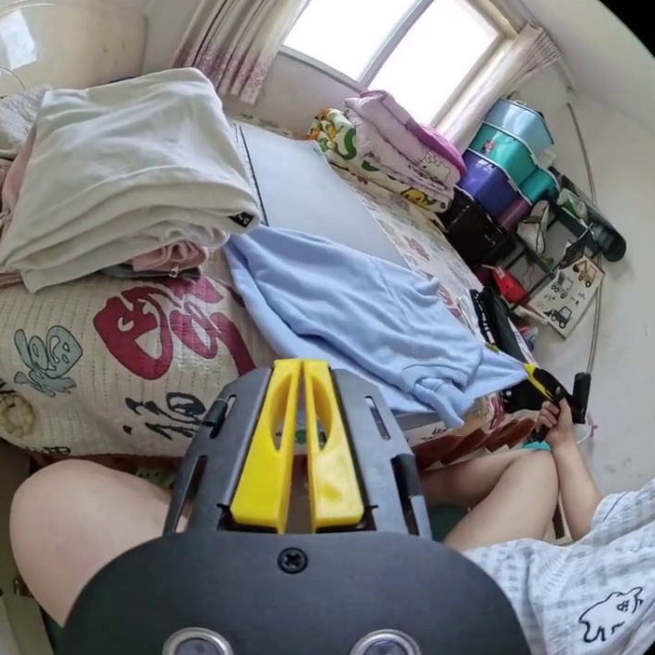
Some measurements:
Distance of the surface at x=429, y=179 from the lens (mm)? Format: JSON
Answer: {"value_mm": 1496}
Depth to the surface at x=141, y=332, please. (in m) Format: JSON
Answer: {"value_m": 0.239}
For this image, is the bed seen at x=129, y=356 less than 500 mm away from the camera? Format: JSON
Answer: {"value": true}
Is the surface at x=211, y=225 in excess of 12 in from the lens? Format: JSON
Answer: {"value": false}
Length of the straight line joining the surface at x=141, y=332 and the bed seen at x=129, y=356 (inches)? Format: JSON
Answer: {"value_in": 1.2}
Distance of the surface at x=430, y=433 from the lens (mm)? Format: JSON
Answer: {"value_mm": 472}
